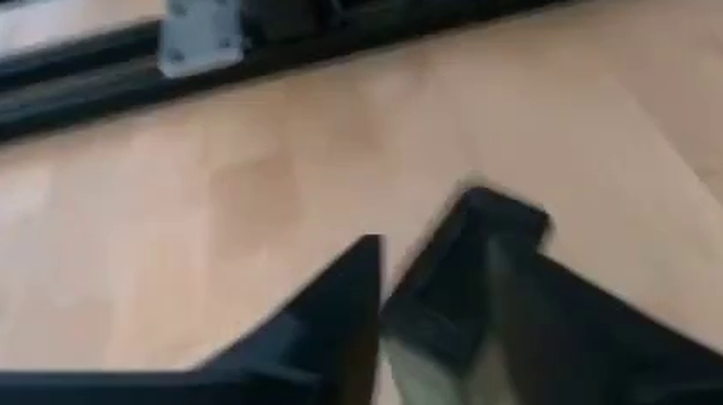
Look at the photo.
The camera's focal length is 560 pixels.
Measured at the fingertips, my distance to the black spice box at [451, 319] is 1.7 inches.
